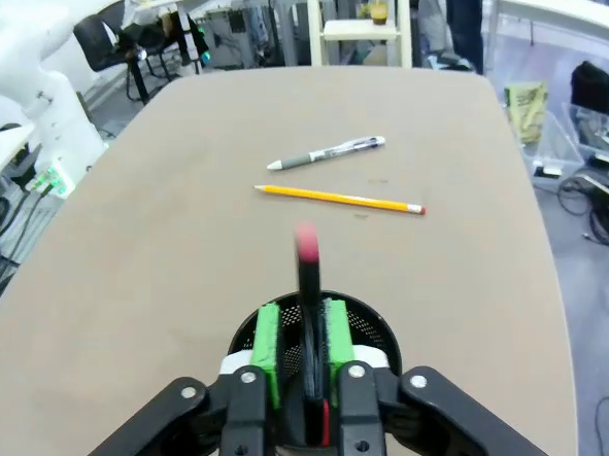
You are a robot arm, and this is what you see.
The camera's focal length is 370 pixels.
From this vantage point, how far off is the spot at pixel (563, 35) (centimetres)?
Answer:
about 281.6 centimetres
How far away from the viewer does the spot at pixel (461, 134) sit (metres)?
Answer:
about 0.438 metres
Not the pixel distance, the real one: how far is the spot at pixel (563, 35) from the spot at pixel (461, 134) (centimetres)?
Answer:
about 390.9 centimetres
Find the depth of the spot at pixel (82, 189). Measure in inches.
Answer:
about 18.3 inches
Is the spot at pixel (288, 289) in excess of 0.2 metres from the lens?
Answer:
yes
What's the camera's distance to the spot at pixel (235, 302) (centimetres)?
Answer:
about 30.8 centimetres
